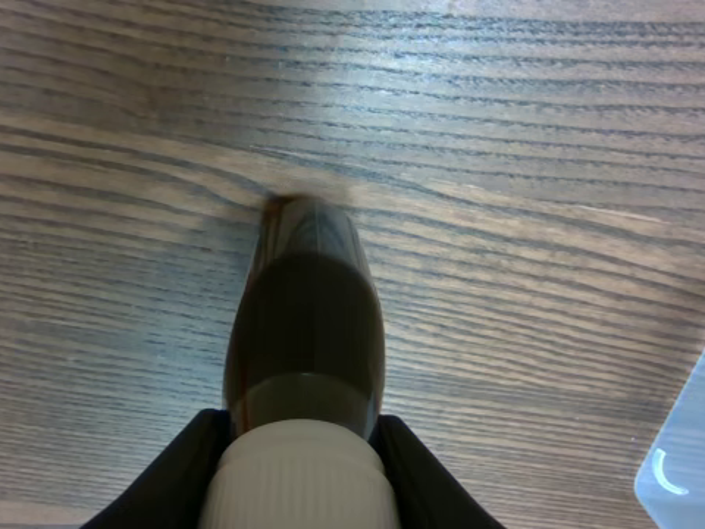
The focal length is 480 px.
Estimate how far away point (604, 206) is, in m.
0.156
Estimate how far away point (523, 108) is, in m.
0.143
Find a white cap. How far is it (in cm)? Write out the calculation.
Pixel: (298, 479)
Opposite edges: (216, 474), (382, 474)
Size in the image = 382 - 216 = 166 px
Actual size ≈ 2.5 cm
Distance from the camera = focal length · actual size / size in the image = 480 · 2.5 / 166 = 7.2 cm
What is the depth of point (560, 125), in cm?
14.6
